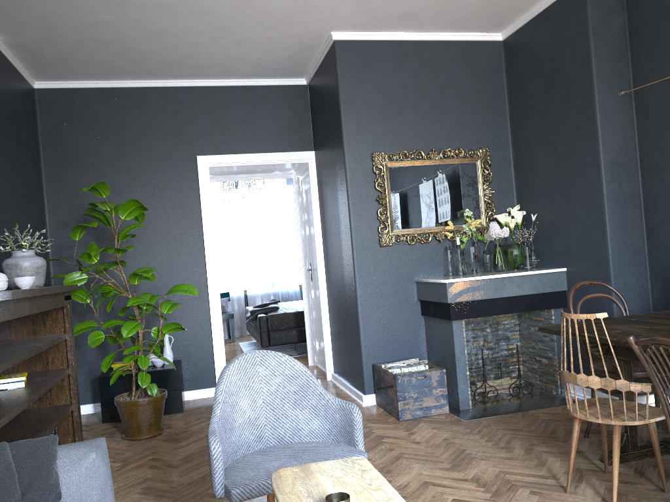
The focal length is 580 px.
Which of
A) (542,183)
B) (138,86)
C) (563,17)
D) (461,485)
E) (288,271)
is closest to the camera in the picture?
(461,485)

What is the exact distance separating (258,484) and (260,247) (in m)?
8.22

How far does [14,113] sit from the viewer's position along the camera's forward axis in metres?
4.52

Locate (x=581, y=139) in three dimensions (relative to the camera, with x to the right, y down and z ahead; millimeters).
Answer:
(1751, -859, 4124)

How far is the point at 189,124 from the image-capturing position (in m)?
5.50

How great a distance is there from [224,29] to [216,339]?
2737 mm

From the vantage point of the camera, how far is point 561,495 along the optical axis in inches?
106

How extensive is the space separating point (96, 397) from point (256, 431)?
336cm

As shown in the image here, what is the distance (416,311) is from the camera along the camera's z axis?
4779mm

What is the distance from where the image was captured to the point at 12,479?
5.43 feet

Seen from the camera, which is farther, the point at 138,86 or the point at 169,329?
the point at 138,86

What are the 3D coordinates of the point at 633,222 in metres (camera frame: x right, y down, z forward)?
(2.05, -0.26, 3.99)

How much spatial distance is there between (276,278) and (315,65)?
17.8 feet

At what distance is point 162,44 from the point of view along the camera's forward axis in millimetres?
4576

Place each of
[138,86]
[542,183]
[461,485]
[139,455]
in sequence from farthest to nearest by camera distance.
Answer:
[138,86], [542,183], [139,455], [461,485]

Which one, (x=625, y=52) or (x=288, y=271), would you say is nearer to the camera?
(x=625, y=52)

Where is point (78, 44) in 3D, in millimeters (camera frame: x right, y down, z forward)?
(-1969, -1654, 4447)

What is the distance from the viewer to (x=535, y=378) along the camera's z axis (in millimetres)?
4759

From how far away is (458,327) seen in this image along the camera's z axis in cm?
427

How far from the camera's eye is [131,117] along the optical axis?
212 inches

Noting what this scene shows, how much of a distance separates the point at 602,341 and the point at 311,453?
1.42 metres

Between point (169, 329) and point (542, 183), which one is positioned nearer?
point (169, 329)

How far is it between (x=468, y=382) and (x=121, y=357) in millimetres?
3114
